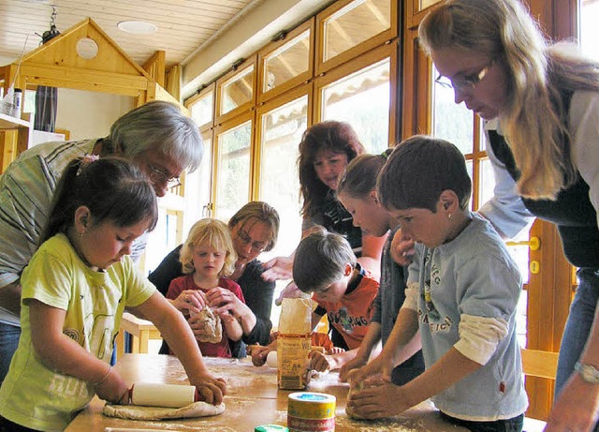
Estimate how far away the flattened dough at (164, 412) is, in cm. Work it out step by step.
Edges: (102, 412), (225, 409)
Physical span: about 23.7 cm
Span in pixels = sqrt((225 - 102)^2 + (412 - 409)^2) = 123 px
Focal length: about 630 px
Depth = focal length * physical span / span in pixels = 630 * 23.7 / 123 = 121.4 cm
